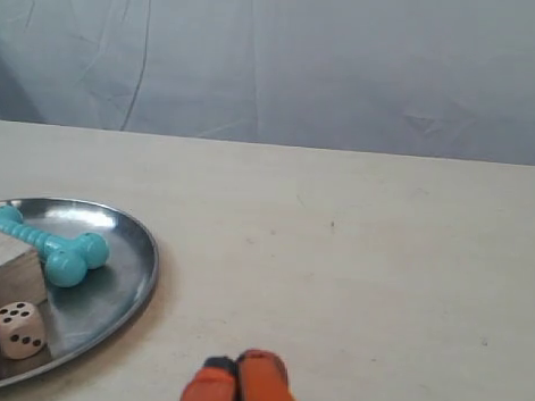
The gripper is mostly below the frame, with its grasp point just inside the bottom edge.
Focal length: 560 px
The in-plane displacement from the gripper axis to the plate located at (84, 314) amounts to 5 inches left and 5 inches down.
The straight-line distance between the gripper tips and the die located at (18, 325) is 12 inches.
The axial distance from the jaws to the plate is 11 inches.
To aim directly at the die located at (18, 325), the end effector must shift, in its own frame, down.
